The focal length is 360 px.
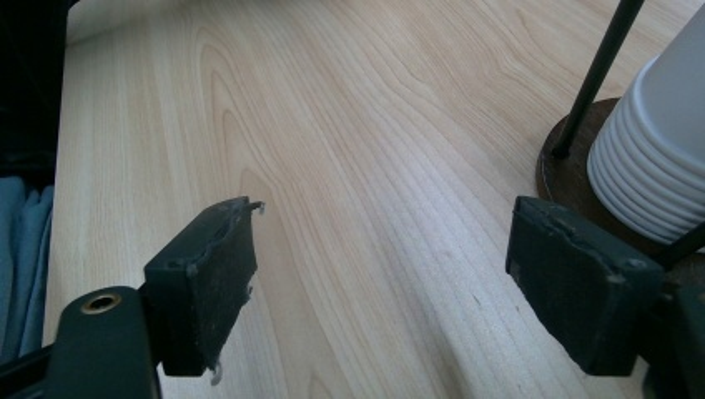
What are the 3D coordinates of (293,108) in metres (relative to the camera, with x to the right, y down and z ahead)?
(-0.040, -0.062, 0.247)

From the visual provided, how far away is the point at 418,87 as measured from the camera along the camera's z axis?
24.0 cm

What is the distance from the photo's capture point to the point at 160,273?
0.066m

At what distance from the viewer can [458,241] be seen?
0.180 metres

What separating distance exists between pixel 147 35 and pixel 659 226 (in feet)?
1.289

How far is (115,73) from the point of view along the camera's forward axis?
30.1 centimetres

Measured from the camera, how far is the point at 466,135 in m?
0.213

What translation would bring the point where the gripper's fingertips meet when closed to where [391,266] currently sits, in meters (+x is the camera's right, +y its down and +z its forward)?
(0.011, 0.027, 0.066)

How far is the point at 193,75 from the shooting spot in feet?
0.932

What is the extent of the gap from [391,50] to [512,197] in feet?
0.467

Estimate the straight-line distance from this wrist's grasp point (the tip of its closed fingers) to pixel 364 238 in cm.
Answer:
7.7

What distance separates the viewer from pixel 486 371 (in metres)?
0.148

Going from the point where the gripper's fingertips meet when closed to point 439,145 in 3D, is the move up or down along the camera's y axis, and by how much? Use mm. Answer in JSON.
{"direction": "up", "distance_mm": 38}

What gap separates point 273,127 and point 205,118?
5.4cm

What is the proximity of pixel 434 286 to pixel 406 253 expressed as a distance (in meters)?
0.021

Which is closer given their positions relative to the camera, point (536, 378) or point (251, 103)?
point (536, 378)

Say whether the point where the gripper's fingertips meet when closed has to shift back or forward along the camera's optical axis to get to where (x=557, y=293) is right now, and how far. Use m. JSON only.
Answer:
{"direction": "back", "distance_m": 0.035}

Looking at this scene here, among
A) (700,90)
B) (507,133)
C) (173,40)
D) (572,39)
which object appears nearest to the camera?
(700,90)

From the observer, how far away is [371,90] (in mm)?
245

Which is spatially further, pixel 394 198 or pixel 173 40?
pixel 173 40

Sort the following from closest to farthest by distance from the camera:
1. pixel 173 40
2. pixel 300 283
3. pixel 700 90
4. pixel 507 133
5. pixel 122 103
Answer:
pixel 700 90
pixel 300 283
pixel 507 133
pixel 122 103
pixel 173 40

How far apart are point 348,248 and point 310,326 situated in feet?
0.140

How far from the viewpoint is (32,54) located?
0.321 meters

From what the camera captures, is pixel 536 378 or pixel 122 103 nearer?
pixel 536 378

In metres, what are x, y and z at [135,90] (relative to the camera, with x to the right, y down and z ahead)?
(-0.172, -0.086, 0.285)

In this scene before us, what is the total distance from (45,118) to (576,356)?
411 millimetres

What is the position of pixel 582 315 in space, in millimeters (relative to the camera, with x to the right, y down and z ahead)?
(45, 23, 70)
